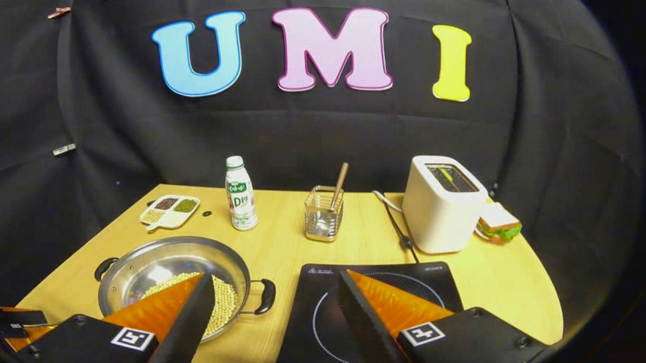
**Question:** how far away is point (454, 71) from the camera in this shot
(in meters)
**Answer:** Point (454, 71) sits about 0.720 meters away.

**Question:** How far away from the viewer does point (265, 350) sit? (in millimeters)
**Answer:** About 293 millimeters from the camera.

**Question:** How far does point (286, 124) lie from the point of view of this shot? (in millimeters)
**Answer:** 801 millimeters from the camera.

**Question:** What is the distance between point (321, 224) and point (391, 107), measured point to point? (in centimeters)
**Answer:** The distance is about 50.7 centimeters.

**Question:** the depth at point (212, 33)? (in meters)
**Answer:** The camera is 0.614 meters from point (212, 33).

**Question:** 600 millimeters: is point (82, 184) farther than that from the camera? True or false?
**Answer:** true

